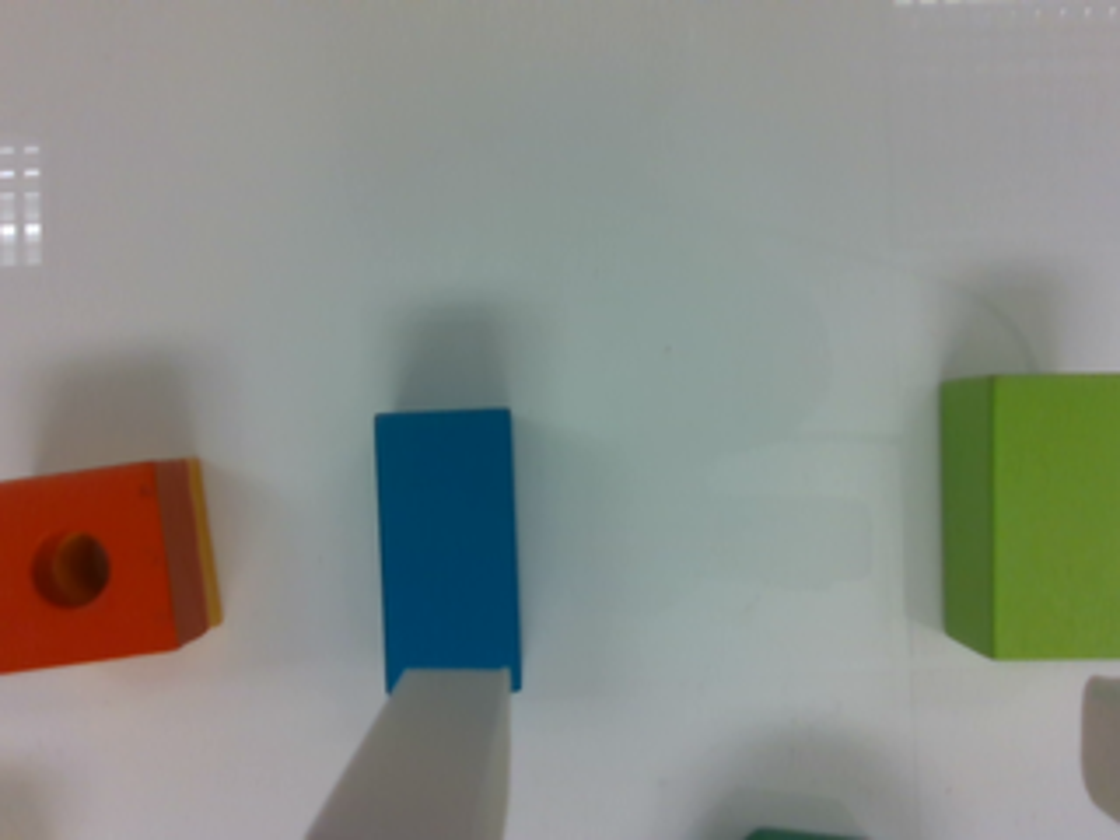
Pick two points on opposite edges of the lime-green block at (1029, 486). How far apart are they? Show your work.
Actual size ~ 6.0 cm
Edges: (1029, 376), (1029, 659)
Apparent size = 659 - 376 = 283 px
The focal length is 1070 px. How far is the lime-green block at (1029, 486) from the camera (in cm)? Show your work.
Depth = focal length * actual size / apparent size = 1070 * 6.0 / 283 = 22.7 cm
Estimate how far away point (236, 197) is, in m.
0.25
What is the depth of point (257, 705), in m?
0.25
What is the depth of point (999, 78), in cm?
25.3
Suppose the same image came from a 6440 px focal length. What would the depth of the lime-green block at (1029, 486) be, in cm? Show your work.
Depth = focal length * actual size / apparent size = 6440 * 6.0 / 283 = 136.5 cm
